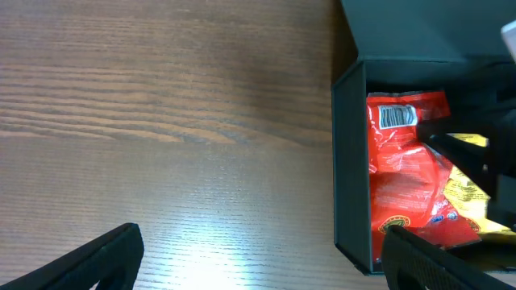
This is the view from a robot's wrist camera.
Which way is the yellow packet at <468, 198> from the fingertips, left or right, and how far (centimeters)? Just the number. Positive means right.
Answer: +19.9
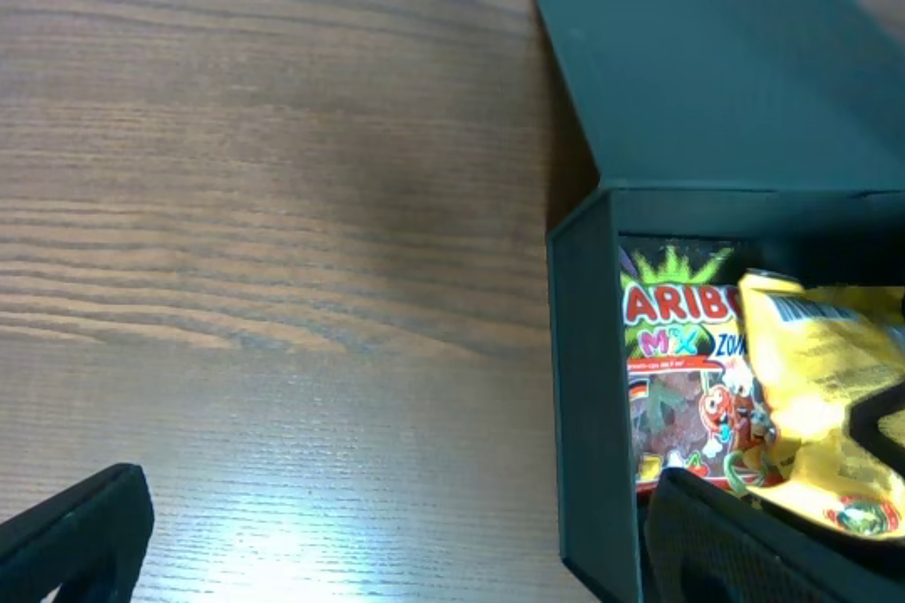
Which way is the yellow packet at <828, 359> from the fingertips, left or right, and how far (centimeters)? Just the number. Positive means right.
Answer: +21.4
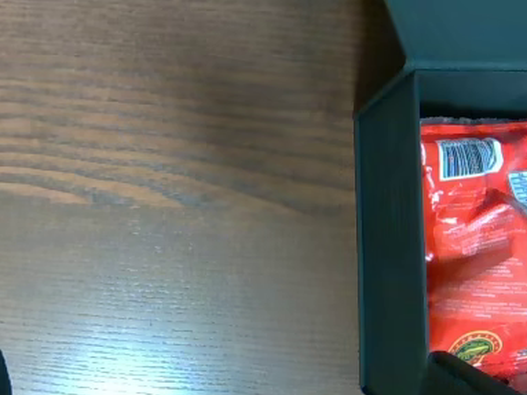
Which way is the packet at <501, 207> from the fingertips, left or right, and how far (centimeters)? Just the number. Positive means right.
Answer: +15.3
